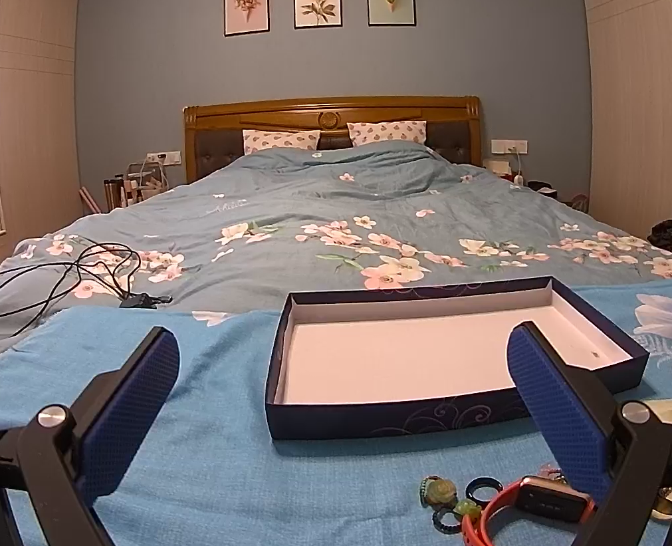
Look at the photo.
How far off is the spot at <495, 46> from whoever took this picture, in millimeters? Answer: 2124
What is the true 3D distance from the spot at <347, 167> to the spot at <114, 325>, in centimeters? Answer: 168.4
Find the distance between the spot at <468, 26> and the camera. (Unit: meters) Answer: 2.091
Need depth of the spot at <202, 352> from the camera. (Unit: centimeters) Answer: 35.5
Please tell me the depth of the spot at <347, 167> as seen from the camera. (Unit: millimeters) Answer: 1958
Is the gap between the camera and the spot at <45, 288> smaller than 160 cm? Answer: Yes.
